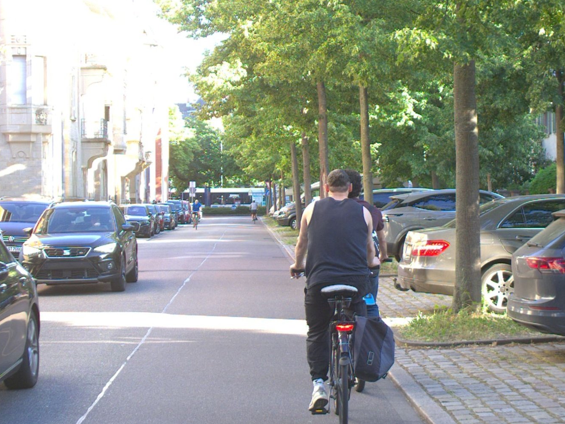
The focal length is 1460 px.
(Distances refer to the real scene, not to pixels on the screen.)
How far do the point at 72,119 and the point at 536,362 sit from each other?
52.4m

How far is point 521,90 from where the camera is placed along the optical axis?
39.6m

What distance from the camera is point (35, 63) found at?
5871cm

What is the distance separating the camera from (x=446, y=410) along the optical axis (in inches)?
419

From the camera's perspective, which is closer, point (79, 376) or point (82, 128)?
point (79, 376)

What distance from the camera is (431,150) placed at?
6091cm

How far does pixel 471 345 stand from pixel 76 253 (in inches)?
439

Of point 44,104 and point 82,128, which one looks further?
point 82,128

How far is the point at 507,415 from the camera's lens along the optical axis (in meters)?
10.2

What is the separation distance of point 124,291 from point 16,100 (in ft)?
117

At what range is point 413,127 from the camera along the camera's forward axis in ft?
194

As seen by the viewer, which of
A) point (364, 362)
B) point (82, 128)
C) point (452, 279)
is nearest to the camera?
point (364, 362)

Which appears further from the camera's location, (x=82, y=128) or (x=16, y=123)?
(x=82, y=128)

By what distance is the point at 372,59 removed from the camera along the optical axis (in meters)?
28.3

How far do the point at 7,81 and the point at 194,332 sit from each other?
43415 mm

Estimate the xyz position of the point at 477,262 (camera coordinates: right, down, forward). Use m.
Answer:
(2.09, 0.54, 15.68)

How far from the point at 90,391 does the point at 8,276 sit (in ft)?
6.27

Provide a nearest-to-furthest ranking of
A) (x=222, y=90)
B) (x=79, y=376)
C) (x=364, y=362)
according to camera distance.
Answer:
(x=364, y=362), (x=79, y=376), (x=222, y=90)

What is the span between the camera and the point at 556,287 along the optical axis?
42.1 feet

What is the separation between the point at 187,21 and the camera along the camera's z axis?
39636 millimetres

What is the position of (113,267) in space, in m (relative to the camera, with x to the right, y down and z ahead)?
(-2.80, 0.92, 24.15)

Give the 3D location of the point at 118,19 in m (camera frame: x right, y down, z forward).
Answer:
(-9.01, -10.46, 79.80)

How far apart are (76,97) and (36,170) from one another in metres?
7.23
